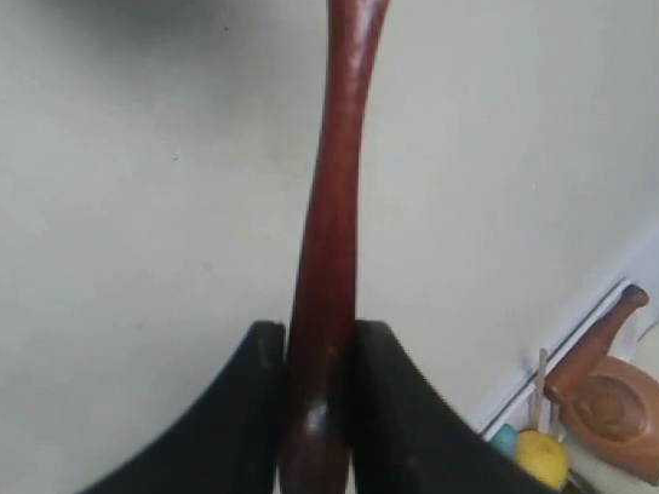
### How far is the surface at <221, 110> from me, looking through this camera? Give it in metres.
0.233 meters

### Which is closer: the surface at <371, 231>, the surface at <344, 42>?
the surface at <344, 42>

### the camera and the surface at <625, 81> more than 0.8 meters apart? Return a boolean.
false

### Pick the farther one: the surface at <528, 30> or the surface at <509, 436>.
the surface at <509, 436>

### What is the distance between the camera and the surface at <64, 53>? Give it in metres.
0.187 meters

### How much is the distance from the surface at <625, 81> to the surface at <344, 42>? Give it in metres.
0.401 meters

